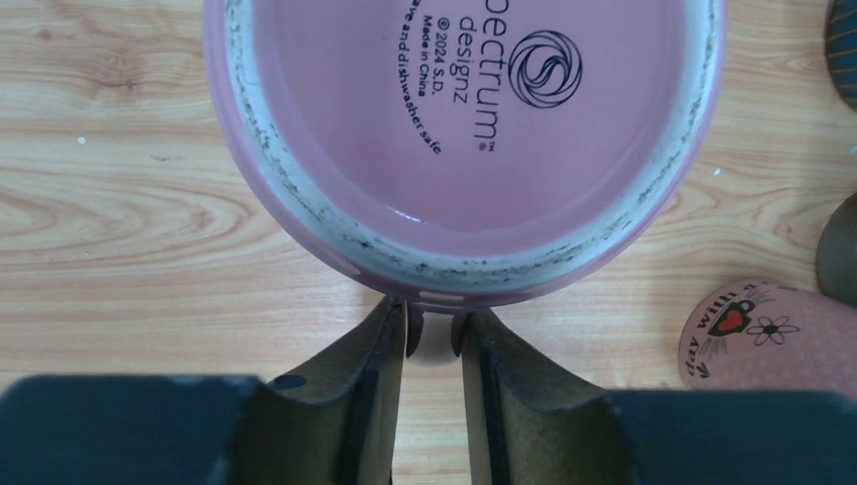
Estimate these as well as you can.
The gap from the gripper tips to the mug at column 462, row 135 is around 2.7 inches.
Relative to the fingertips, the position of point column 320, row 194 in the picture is higher.
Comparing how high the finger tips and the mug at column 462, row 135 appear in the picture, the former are lower.
